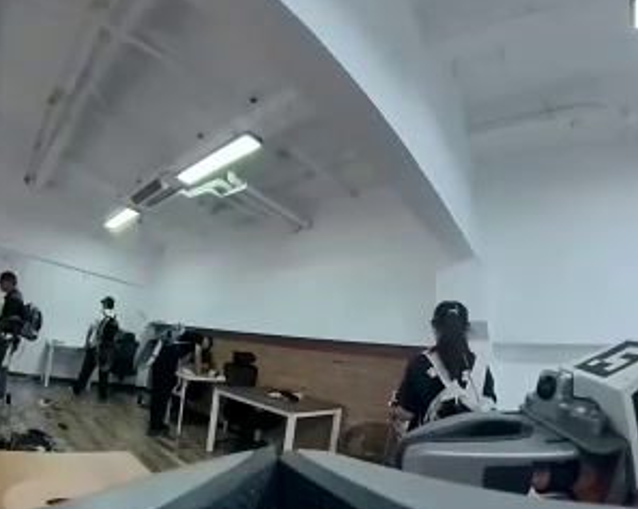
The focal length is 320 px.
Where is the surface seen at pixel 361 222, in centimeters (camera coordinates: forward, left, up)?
(367.1, -48.2, 36.3)

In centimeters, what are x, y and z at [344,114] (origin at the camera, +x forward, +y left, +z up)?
(127.4, -11.0, 55.8)

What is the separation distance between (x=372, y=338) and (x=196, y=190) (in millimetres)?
2402

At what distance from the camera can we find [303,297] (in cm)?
384.2

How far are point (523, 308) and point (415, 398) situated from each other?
1.530 meters

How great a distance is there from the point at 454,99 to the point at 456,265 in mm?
1326

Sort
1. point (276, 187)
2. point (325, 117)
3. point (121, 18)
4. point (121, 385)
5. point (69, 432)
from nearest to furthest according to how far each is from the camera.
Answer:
point (325, 117)
point (121, 18)
point (69, 432)
point (276, 187)
point (121, 385)

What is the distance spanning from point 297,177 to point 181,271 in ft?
10.003

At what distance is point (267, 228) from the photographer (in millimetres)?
4519

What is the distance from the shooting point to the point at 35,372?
3.948 metres

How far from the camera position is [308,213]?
13.685 ft

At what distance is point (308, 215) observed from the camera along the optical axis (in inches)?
163.75

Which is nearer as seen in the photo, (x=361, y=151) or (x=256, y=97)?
(x=361, y=151)

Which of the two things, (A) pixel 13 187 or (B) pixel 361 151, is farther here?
(A) pixel 13 187

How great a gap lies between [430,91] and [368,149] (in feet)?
2.917

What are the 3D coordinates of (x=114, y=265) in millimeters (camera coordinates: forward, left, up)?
(5367, 3818, -131)

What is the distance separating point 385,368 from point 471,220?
1.578 meters

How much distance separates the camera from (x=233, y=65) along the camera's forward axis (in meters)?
2.512

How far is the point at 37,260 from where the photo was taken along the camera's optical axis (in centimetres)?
443.4

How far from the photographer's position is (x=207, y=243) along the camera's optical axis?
5.249 meters

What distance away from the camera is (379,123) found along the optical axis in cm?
130.4

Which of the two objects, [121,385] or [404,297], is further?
[121,385]

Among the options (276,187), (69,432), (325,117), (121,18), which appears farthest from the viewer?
(276,187)
